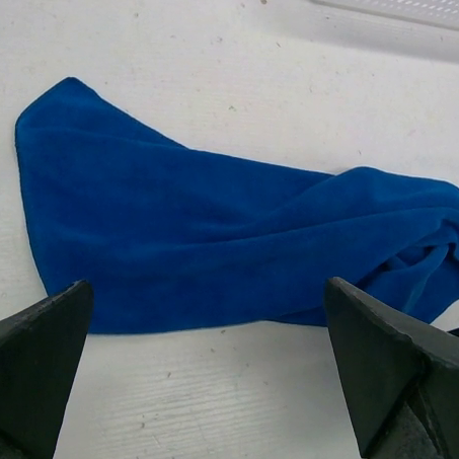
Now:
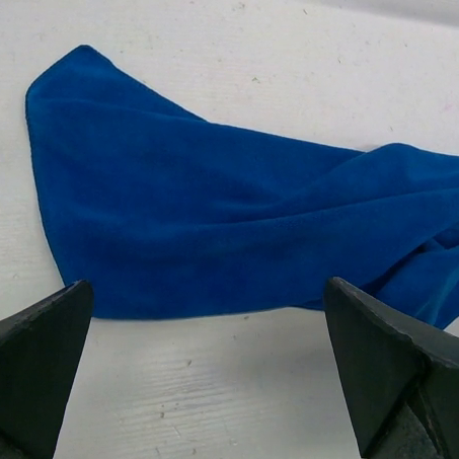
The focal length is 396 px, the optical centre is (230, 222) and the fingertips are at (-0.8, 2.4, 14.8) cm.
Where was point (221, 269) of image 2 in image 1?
[199, 286]
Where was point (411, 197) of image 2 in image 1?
[376, 217]
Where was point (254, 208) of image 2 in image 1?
[230, 228]
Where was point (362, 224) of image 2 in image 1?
[330, 243]
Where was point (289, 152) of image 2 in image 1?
[263, 176]
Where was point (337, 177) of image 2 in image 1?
[308, 199]
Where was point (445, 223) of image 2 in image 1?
[407, 241]
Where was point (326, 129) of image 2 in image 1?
[298, 153]
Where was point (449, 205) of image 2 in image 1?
[411, 224]
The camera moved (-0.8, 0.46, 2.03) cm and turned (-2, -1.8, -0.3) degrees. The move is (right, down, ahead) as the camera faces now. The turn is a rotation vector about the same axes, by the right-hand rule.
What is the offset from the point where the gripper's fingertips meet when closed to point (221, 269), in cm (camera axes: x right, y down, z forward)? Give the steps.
In image 1: (199, 286)
Lens distortion: small
Corrected for the turn = (199, 286) rotated by (2, 1.8, 0.3) degrees = (211, 272)
Disparity in x = 211 - 221 = -10 px
Pixels from centre = 211 - 230 = -19 px
Depth = (focal length × move right - pixels from centre × move ahead) / disparity = (396 × (-0.8) - (-19) × 2.03) / (-10) = (-316.8 - (-38.57)) / (-10) = -278.23 / (-10) = 27.8 cm
Right of the camera = (x - centre x) × depth / focal length = (221 - 230) × 27.8 / 396 = -0.6 cm
Down from the camera = (y - centre y) × depth / focal length = (269 - 222) × 27.8 / 396 = 3.3 cm
From the fingertips = (right, down, depth) - fingertips = (-0.6, 3.3, 27.8) - (-0.8, 2.4, 14.8) = (0.2, 0.9, 13.0) cm
Would closing now pinch that exact spot? no
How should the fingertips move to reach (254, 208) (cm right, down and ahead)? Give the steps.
In image 1: (230, 228)
Lens distortion: small
Corrected for the turn = (230, 228) rotated by (2, 1.8, 0.3) degrees = (242, 214)
Disparity in x = 242 - 254 = -12 px
Pixels from centre = 242 - 230 = 12 px
Depth = (focal length × move right - pixels from centre × move ahead) / disparity = (396 × (-0.8) - 12 × 2.03) / (-12) = (-316.8 - 24.36) / (-12) = -341.16 / (-12) = 28.4 cm
Right of the camera = (x - centre x) × depth / focal length = (254 - 230) × 28.4 / 396 = 1.7 cm
Down from the camera = (y - centre y) × depth / focal length = (208 - 222) × 28.4 / 396 = -1.0 cm
From the fingertips = (right, down, depth) - fingertips = (1.7, -1.0, 28.4) - (-0.8, 2.4, 14.8) = (2.5, -3.4, 13.6) cm
Would closing now pinch that exact spot? no
